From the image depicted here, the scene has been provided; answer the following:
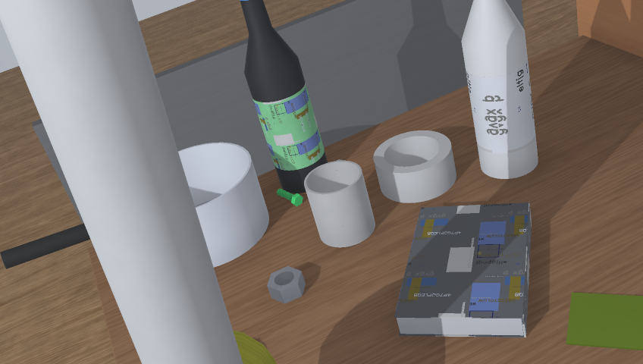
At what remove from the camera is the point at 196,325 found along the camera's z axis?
1.671 feet

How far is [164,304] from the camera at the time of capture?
490mm

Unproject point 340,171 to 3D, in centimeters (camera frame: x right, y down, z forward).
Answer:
(2.5, -1.3, 95.9)

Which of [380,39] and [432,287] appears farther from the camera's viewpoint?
[380,39]

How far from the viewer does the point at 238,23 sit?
4566mm

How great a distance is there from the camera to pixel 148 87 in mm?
432

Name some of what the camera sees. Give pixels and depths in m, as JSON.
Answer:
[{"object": "nut", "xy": [286, 284], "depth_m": 0.871}]

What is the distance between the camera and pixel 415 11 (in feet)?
4.44

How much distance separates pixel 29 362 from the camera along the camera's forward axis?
2336mm

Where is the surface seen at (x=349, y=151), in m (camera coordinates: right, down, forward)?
(0.042, -0.047, 1.134)

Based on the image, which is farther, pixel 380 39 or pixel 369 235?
pixel 380 39

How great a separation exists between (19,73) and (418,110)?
422.1 cm

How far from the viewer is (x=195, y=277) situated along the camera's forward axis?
49.6cm

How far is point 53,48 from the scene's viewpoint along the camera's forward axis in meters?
0.39

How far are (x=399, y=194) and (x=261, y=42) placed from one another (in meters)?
0.27

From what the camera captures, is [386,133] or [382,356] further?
[386,133]

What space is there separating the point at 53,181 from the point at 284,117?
2639 millimetres

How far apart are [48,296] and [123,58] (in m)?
2.41
